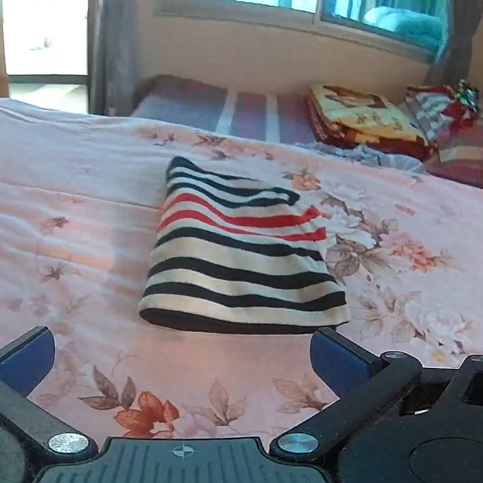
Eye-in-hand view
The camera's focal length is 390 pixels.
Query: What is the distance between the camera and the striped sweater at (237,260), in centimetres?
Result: 43.7 cm.
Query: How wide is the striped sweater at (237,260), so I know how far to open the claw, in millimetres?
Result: 204 mm.
